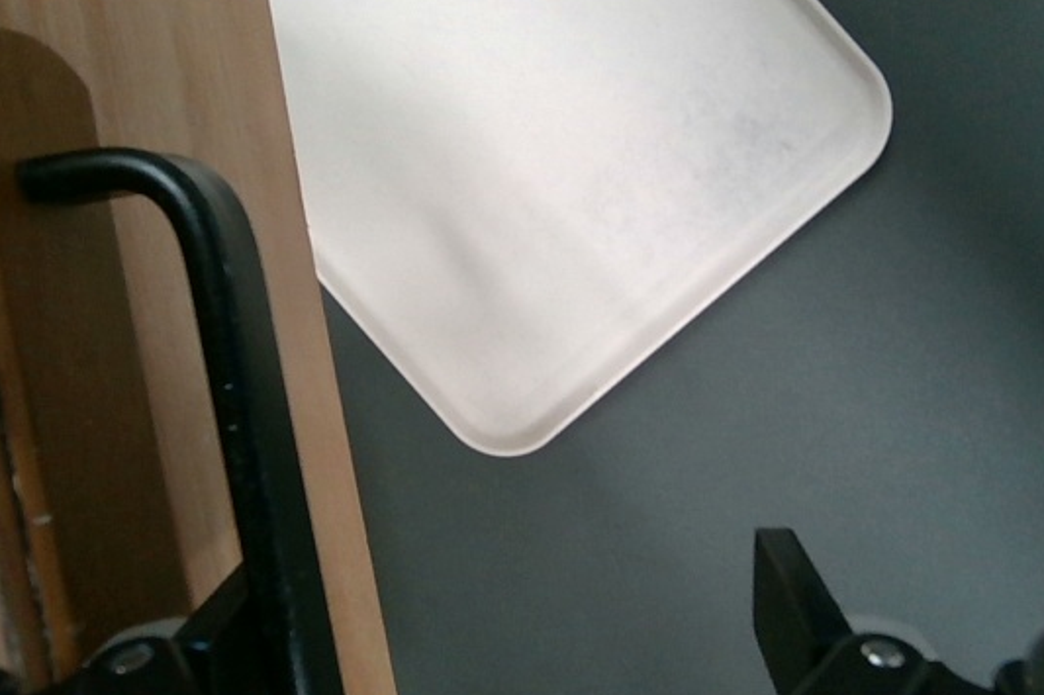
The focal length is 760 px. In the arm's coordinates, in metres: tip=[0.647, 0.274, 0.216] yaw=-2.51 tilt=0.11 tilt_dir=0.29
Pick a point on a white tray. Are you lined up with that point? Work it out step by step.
White tray: at (572, 98)
Spot straight below the gripper: (600, 347)
Error right in the picture ~ -0.012 m
Error up in the picture ~ 0.124 m
Picture right, in the arm's axes = (cos(yaw), sin(yaw)) = (cos(-2.51), sin(-2.51)) = (-0.807, -0.590)
Picture up, in the arm's axes = (-sin(yaw), cos(yaw)) = (0.590, -0.807)
Move = error right * picture right + error up * picture up = -0.012 * (-0.807, -0.590) + 0.124 * (0.590, -0.807) = (0.083, -0.093) m
Goal = tip + move = (0.647, 0.274) + (0.083, -0.093) = (0.730, 0.181) m
Distance to move = sqrt(0.083**2 + (-0.093)**2) = 0.125 m
Lined up (within 0.02 m)? 0.125 >= 0.02, so no
